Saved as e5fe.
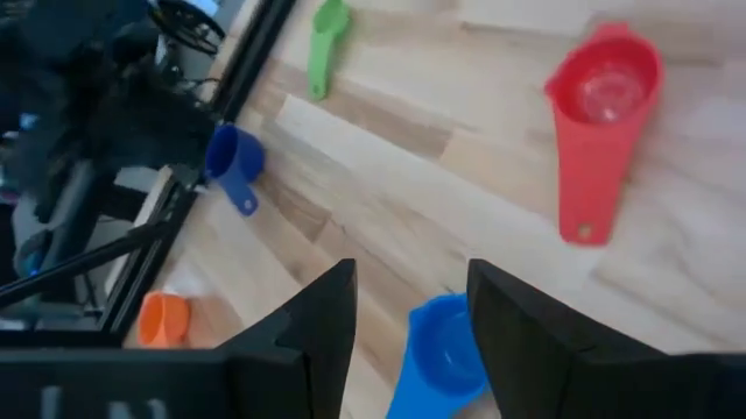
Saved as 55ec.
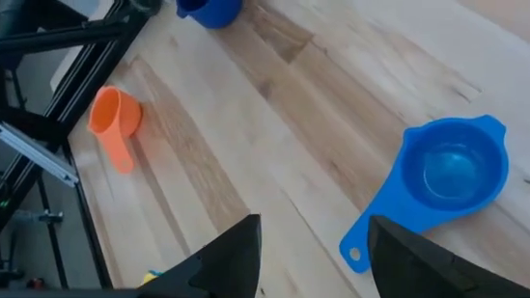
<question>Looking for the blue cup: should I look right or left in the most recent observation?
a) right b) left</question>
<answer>a</answer>
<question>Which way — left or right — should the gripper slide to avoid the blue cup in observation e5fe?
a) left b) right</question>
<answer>b</answer>
